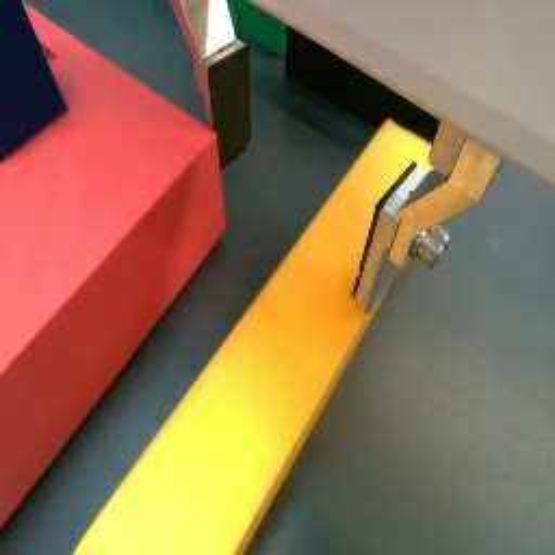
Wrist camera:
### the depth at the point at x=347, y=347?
About 127 millimeters from the camera.

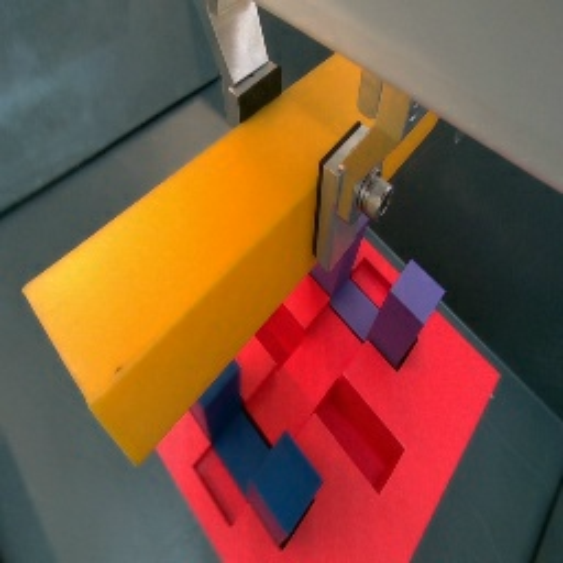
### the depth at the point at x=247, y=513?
About 230 millimeters from the camera.

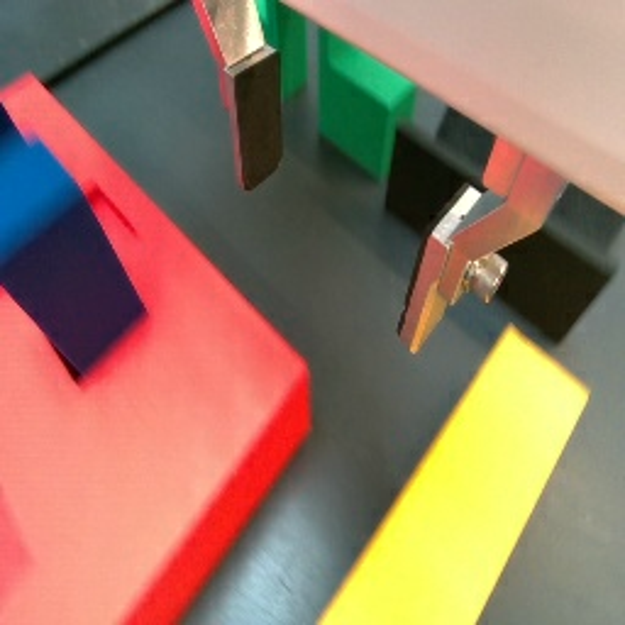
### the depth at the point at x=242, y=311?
About 159 millimeters from the camera.

